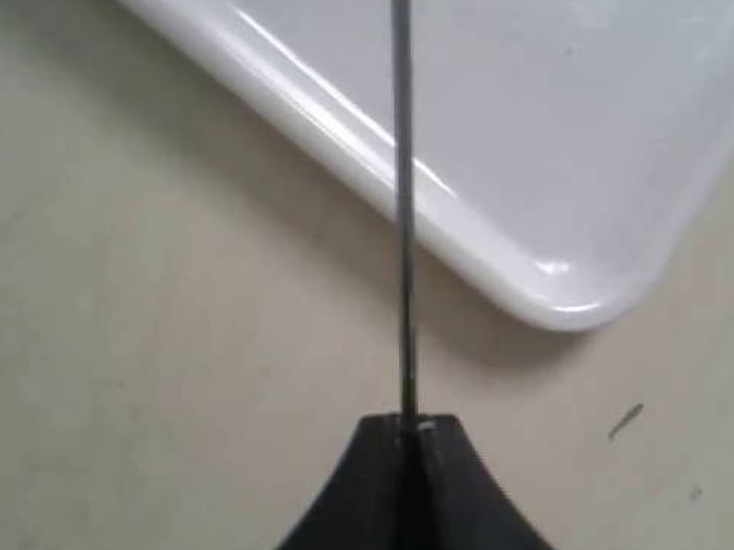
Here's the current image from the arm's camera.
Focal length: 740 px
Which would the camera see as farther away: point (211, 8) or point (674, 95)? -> point (674, 95)
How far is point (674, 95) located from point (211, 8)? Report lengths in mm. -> 127mm
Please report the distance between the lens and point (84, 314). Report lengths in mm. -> 161mm
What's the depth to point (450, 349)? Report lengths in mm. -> 185mm
